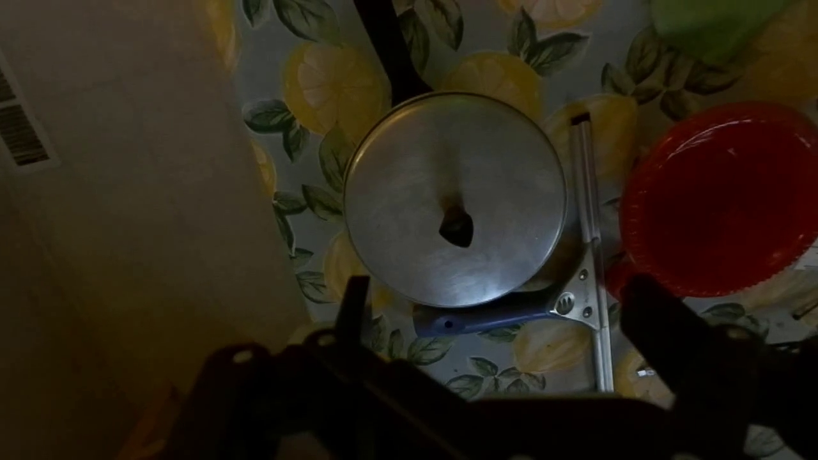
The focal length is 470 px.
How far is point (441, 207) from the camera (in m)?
0.32
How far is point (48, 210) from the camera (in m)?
1.21
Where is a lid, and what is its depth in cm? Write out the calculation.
Pixel: (455, 184)
Edge pixels: (344, 200), (565, 200)
Apparent size = 565 - 344 = 221 px
Actual size: about 15.3 cm
Depth = focal length * actual size / apparent size = 470 * 15.3 / 221 = 32.5 cm
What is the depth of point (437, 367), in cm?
46.2
